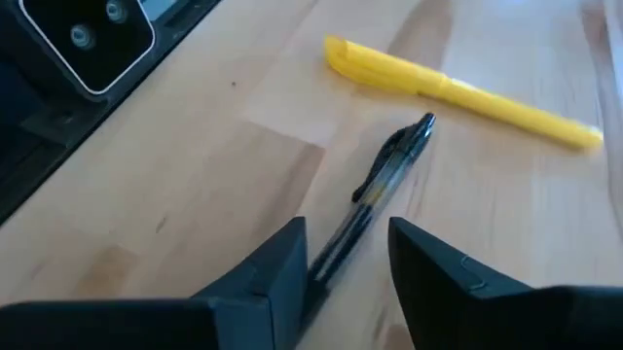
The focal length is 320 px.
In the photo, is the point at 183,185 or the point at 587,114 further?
the point at 587,114

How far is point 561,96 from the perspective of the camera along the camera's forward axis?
6.23 inches

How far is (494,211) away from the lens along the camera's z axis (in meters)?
0.124

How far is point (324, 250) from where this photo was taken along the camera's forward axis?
11.1 centimetres

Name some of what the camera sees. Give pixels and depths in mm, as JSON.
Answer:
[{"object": "dark pen", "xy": [390, 166], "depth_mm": 127}, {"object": "yellow marker", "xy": [458, 89], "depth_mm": 149}]

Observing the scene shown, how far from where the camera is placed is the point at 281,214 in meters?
0.118

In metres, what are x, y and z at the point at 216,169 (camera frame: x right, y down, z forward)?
(-0.040, -0.002, 0.126)

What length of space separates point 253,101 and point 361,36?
7.3 centimetres

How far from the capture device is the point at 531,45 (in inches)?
7.01

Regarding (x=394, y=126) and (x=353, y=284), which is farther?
(x=394, y=126)

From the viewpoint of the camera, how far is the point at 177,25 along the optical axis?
16.4cm

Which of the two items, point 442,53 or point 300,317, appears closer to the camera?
point 300,317

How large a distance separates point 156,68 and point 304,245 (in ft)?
0.392

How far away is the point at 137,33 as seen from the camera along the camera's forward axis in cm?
13.8

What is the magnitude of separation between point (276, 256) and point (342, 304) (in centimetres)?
4.0

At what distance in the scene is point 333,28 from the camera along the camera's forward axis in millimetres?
174

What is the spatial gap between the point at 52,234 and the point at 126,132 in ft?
0.153

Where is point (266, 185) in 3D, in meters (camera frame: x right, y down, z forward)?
(-0.020, 0.004, 0.124)
